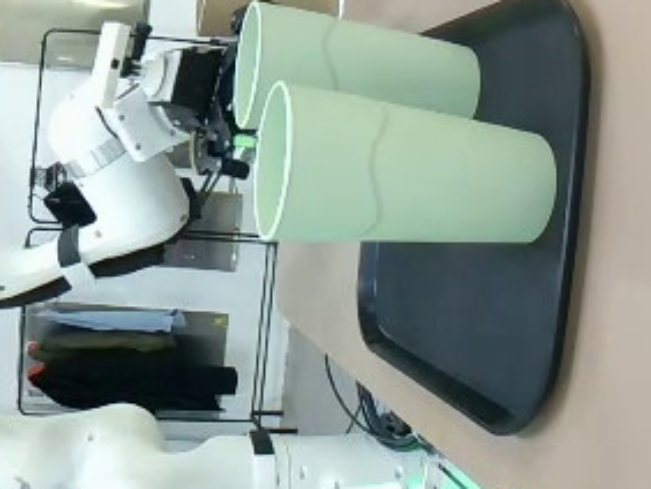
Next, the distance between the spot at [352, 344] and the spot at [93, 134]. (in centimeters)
A straight line from the spot at [352, 344] to the spot at [93, 134] would be 32.9 centimeters long.
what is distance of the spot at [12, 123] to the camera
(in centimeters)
Relative to the camera, the spot at [12, 123] sits at a depth of 409.7 centimeters.
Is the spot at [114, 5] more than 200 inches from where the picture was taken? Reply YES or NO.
NO
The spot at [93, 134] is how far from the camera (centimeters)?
The camera is separated from the spot at [93, 134] by 80.4 centimeters.
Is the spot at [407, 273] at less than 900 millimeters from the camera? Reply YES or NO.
YES
